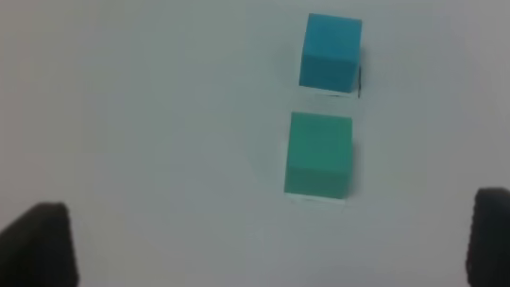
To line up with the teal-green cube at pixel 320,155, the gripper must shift right.
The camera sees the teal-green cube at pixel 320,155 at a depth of 36.1 cm.
